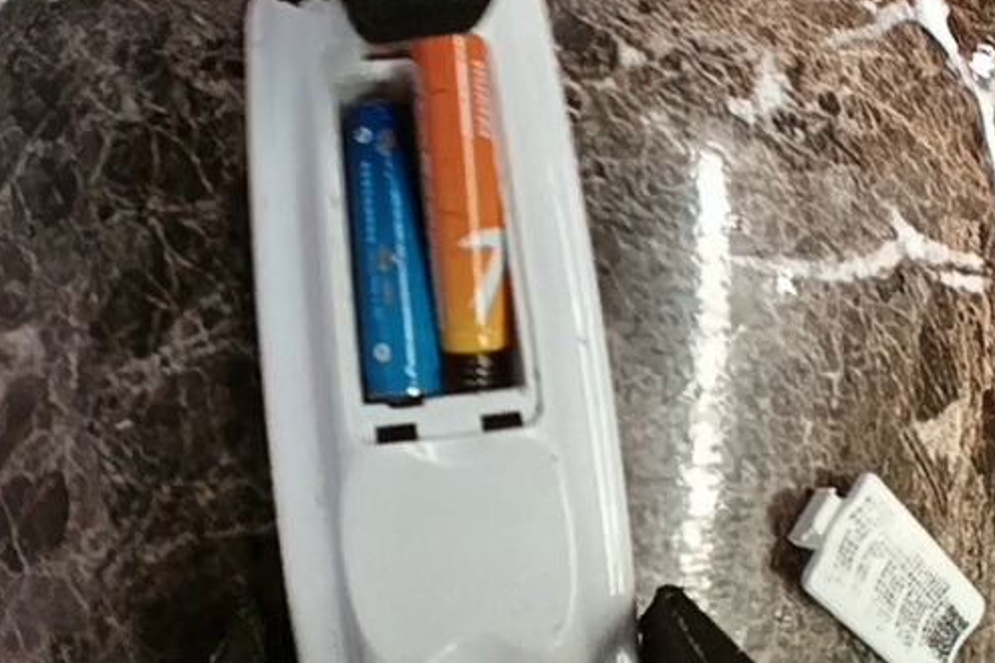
Could the fingertips reach the blue battery at (391, 291) by traveling at most 4 centimetres in a straight line? Reply YES or NO. NO.
Assuming the fingertips can cover 4 centimetres in a straight line, is the orange battery at (454, 103) too far for them to reach? Reply YES or NO. YES.
